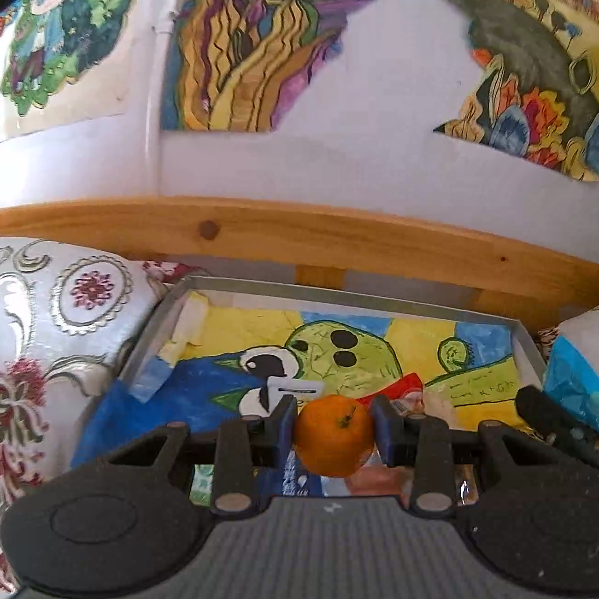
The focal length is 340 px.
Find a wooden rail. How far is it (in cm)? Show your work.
Position in the image: (285, 235)
Endpoints: (307, 265), (314, 204)
Apparent size = √((314 − 307)² + (265 − 204)²) = 61 px
True size ≈ 5.7 cm
Distance from the camera = focal length × true size / apparent size = 340 × 5.7 / 61 = 31.8 cm
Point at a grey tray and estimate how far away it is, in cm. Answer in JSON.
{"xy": [156, 325], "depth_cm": 26.4}
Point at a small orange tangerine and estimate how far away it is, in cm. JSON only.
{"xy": [334, 436], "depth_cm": 12.6}
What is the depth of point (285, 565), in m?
0.044
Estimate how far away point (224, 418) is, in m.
0.240
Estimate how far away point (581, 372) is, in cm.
13.4
